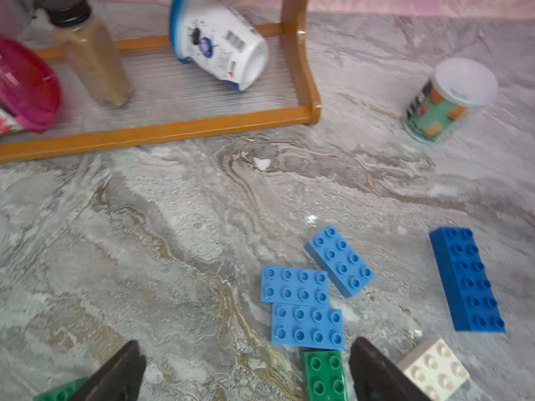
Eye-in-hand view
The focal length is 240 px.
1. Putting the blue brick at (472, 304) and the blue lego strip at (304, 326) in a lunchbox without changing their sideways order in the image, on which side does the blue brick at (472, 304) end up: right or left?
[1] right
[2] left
1
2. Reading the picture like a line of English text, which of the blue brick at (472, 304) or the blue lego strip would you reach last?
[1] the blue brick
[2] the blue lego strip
1
